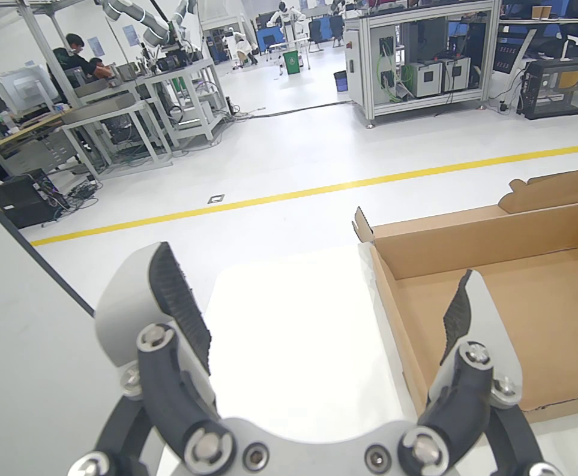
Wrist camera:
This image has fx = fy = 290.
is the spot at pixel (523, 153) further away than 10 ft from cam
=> no
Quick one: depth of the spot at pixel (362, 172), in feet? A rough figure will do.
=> 7
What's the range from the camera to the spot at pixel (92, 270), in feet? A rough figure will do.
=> 7
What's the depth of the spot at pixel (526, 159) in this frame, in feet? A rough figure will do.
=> 6
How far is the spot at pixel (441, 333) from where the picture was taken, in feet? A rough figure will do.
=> 1
